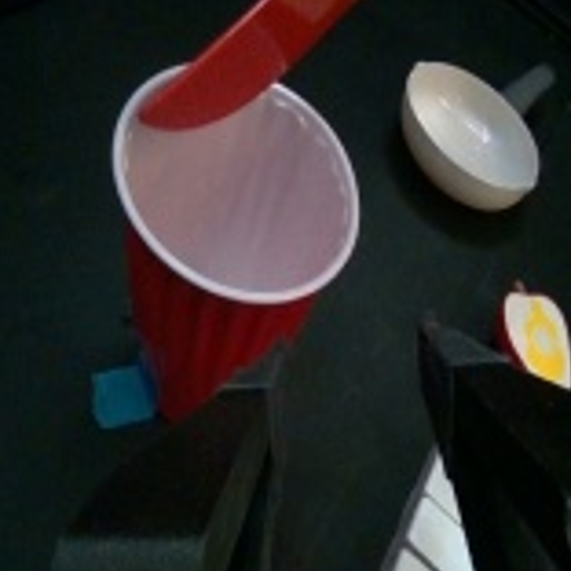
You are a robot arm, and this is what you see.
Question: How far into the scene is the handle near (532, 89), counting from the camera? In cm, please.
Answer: 55 cm.

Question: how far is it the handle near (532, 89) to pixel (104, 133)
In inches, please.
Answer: 16 in.

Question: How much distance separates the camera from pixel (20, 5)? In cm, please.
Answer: 43 cm.

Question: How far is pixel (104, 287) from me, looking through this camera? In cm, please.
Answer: 32 cm.

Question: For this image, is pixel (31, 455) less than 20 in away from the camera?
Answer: Yes.

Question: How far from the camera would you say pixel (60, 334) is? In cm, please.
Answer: 30 cm.

